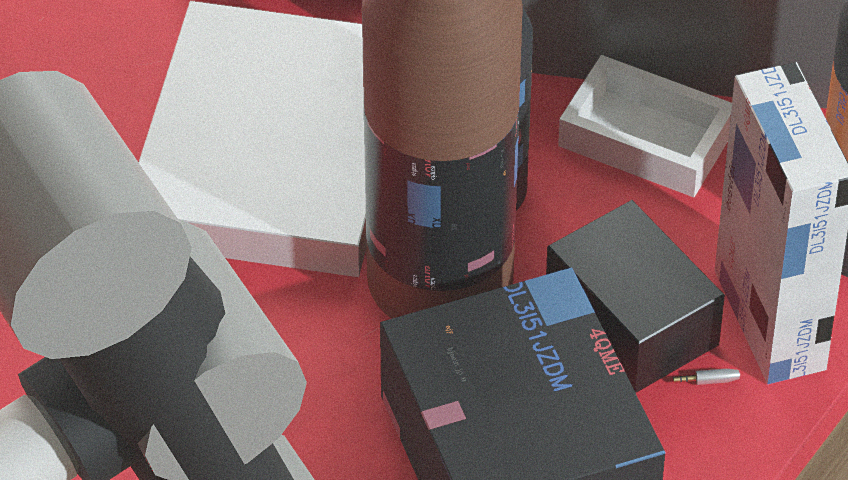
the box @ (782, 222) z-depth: 1.8 m
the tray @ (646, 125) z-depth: 2.1 m
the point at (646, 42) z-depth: 2.1 m
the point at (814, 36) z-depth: 2.0 m
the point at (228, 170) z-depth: 2.0 m
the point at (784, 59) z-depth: 2.1 m
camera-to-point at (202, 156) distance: 2.0 m
